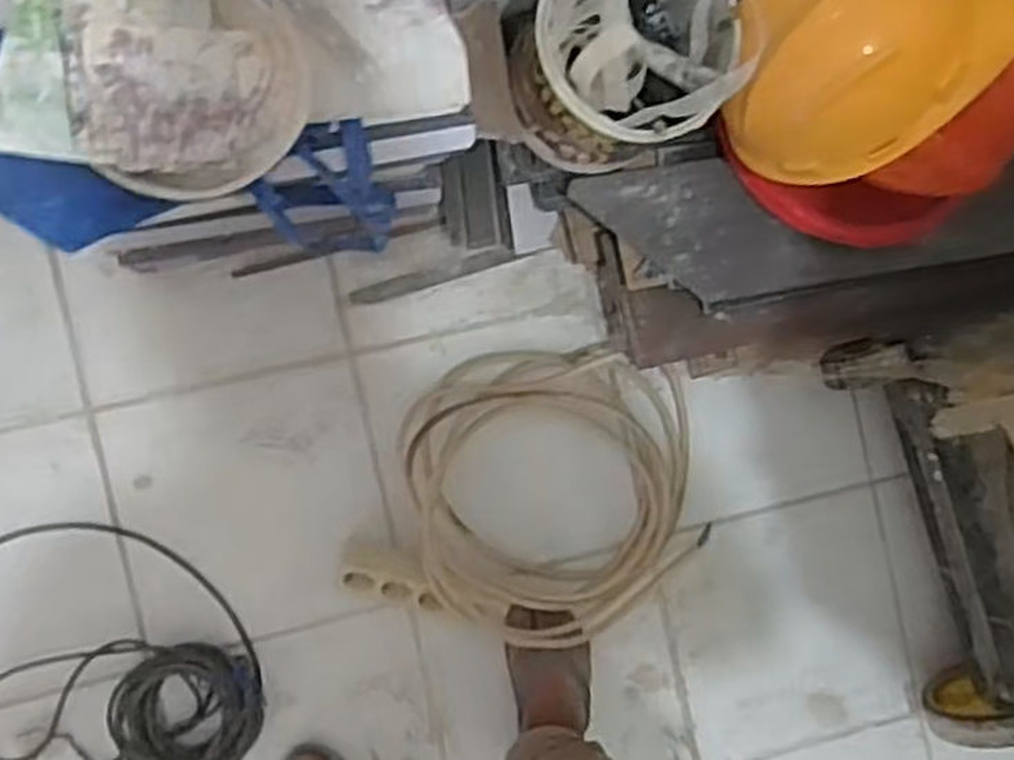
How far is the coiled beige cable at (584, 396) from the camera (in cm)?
117.9
